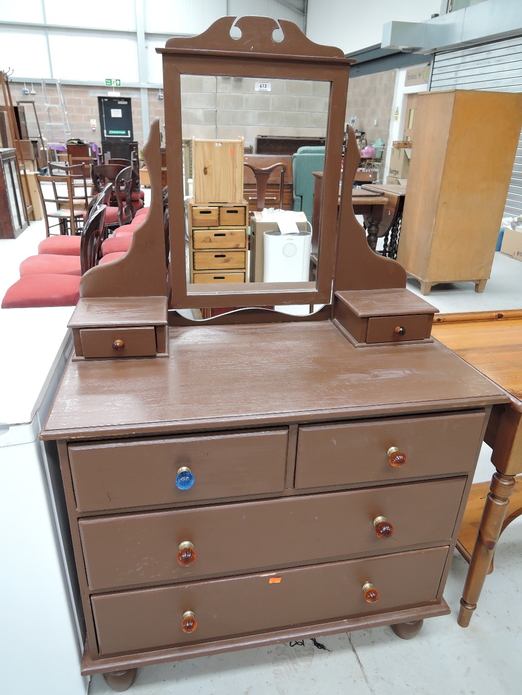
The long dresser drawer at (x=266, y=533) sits 1.56 meters from the camera.
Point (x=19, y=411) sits 1.39 meters from the camera.
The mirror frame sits 1.61 meters from the camera.
